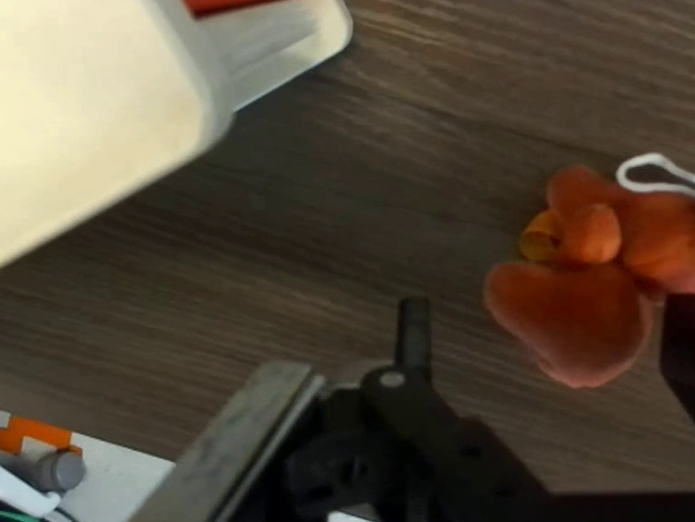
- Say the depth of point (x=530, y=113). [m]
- About 0.188 metres.
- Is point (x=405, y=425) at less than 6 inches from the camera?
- Yes.
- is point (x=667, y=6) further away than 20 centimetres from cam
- No.
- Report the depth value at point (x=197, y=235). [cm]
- About 23.0 centimetres.
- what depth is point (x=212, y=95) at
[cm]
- About 9.6 centimetres.
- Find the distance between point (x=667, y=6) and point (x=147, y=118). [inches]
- About 5.5 inches.
